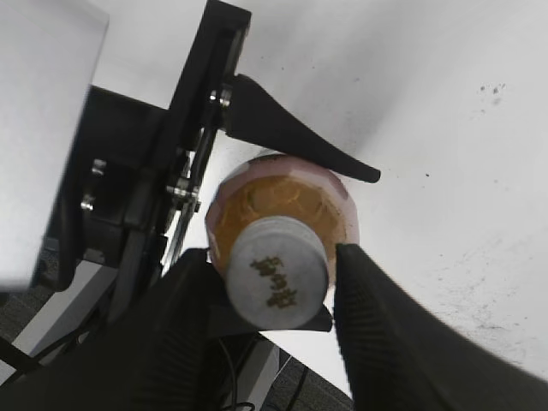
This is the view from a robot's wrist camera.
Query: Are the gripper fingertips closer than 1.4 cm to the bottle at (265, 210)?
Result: No
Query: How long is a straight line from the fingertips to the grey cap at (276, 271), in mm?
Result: 13 mm
